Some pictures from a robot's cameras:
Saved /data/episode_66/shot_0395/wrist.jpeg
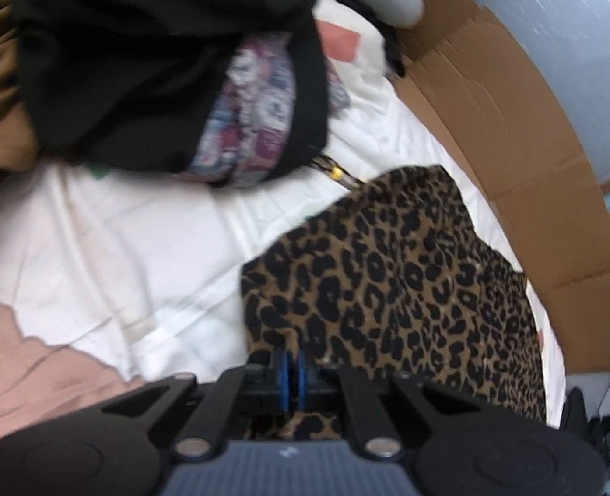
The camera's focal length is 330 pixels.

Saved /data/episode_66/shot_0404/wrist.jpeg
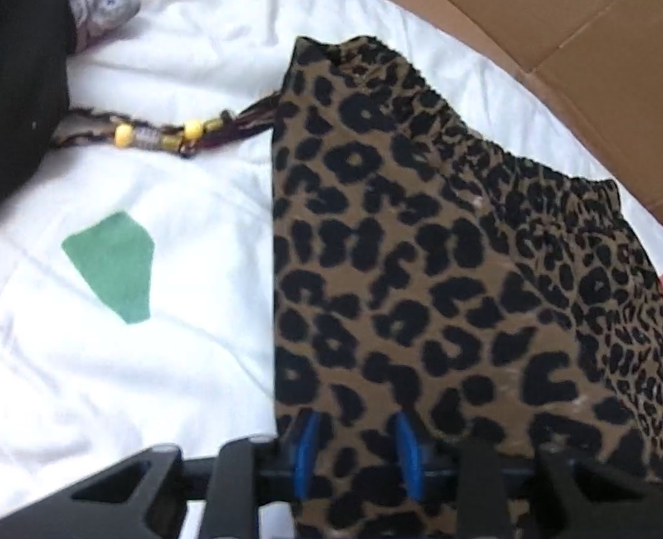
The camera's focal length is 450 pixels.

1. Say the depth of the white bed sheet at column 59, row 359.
Estimated at 15.9 cm.
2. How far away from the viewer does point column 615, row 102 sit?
37.6 cm, roughly.
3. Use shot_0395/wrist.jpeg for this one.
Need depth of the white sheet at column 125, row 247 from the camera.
Close to 17.2 cm.
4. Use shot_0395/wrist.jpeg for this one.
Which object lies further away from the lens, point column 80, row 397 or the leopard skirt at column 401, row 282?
The leopard skirt at column 401, row 282, I'd say.
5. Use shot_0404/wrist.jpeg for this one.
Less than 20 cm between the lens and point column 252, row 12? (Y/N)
N
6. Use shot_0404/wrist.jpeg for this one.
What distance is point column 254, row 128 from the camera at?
The depth is 22.1 cm.
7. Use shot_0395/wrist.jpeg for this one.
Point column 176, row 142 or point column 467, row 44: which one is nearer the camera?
Point column 176, row 142, I think.
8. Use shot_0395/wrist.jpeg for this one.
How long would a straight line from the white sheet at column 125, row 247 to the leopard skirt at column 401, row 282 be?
Best guess: 22.6 cm.
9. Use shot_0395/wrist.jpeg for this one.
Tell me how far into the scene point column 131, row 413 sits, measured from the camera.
Its depth is about 6.8 cm.
